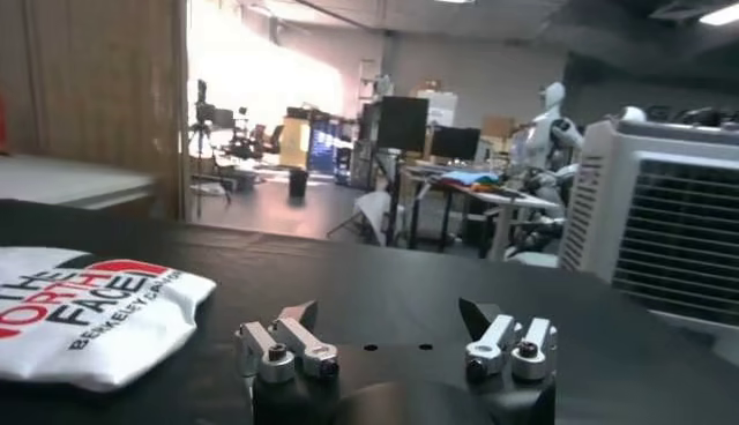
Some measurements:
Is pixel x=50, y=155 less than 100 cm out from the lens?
no
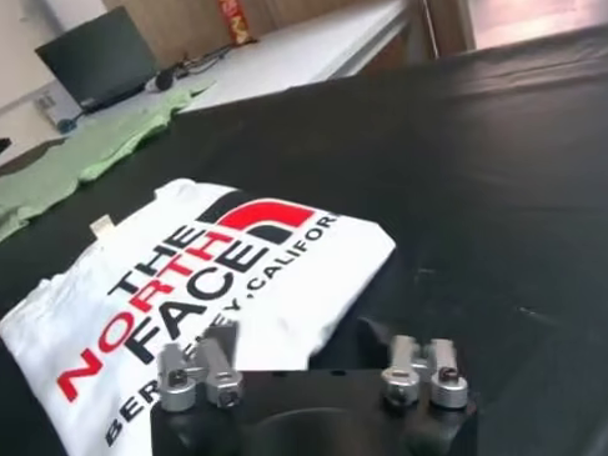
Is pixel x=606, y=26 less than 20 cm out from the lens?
no
